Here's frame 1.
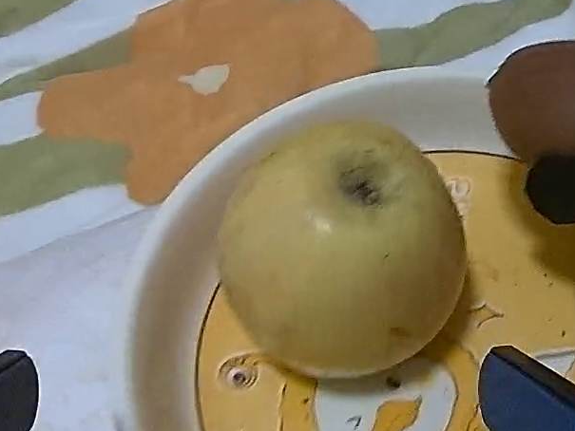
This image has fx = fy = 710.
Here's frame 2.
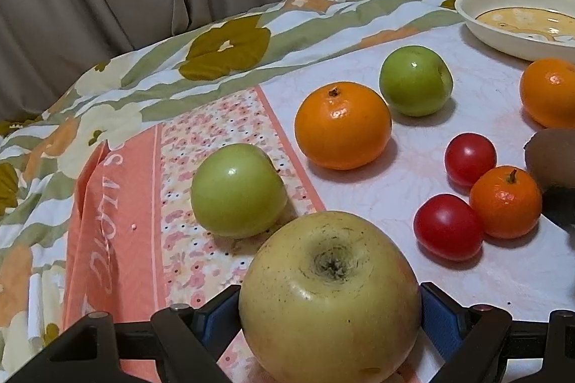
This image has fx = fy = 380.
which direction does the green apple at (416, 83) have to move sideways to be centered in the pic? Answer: left
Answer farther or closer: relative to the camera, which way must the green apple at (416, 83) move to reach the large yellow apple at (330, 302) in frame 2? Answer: closer
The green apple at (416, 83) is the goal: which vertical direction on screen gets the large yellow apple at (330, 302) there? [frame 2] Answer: up
